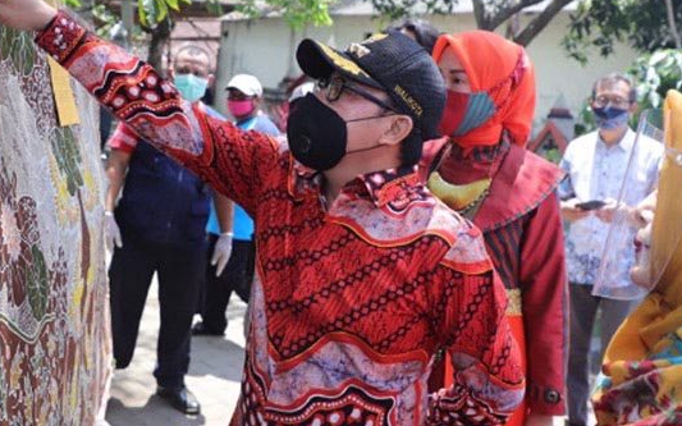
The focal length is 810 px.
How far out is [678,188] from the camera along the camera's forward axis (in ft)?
5.30

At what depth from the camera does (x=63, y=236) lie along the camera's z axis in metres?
2.19

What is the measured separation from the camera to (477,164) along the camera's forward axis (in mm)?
2587

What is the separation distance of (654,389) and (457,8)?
47.5ft

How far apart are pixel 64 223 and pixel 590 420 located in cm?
383

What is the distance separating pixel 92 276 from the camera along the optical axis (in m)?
2.85

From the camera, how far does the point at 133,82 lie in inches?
66.5

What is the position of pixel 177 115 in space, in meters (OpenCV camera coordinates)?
(-0.36, -0.21, 1.75)

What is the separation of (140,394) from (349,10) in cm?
1390

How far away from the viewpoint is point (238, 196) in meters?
1.97

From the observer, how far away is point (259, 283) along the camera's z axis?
190 centimetres

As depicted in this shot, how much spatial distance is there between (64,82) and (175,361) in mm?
2507

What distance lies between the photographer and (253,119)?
514 centimetres

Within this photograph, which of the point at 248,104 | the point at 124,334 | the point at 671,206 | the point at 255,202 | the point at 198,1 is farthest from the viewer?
the point at 198,1

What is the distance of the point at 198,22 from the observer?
22.8 m

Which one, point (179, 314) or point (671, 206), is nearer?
point (671, 206)

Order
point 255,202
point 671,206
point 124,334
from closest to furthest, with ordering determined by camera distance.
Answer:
point 671,206 → point 255,202 → point 124,334

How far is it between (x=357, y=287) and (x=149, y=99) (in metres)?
0.60

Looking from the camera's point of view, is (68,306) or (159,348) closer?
(68,306)

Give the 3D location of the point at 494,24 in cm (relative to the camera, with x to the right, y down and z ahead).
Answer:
(197, -241, 1041)

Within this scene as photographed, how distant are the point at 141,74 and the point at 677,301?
118 centimetres

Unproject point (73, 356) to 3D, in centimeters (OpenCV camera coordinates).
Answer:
(-78, 42, 237)
